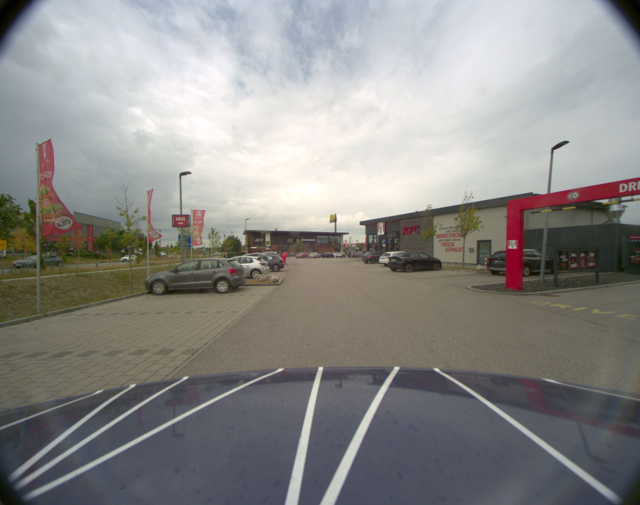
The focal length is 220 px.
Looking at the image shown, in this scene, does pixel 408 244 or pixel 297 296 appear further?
pixel 408 244

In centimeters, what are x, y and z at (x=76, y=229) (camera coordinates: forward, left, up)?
(1028, 1120, 114)

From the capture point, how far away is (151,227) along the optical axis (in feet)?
53.8

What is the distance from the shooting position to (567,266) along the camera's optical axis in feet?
29.8

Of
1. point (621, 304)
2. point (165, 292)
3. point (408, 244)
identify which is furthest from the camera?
point (408, 244)

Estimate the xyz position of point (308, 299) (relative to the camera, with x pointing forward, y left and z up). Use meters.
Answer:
(8.12, 0.47, -1.62)

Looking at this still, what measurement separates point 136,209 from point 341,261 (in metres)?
24.9

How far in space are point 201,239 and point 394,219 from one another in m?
24.5

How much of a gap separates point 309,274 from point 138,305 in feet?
35.5

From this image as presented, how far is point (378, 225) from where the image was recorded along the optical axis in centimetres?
3519

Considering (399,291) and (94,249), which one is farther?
(94,249)

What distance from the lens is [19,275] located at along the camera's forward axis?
14799 mm

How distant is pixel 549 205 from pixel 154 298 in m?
14.1

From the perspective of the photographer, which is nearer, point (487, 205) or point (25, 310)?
point (25, 310)

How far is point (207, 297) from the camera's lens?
29.8ft

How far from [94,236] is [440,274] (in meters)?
87.3

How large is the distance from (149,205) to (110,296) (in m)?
6.60

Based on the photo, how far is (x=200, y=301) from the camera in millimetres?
8104

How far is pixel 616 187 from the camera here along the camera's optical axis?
5820 mm

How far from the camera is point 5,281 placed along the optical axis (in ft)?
37.6

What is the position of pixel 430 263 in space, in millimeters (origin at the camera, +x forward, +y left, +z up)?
(16880, -8204, -661)

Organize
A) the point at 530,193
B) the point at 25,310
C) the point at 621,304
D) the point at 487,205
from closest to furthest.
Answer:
the point at 621,304 → the point at 25,310 → the point at 530,193 → the point at 487,205

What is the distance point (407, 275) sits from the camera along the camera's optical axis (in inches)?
583
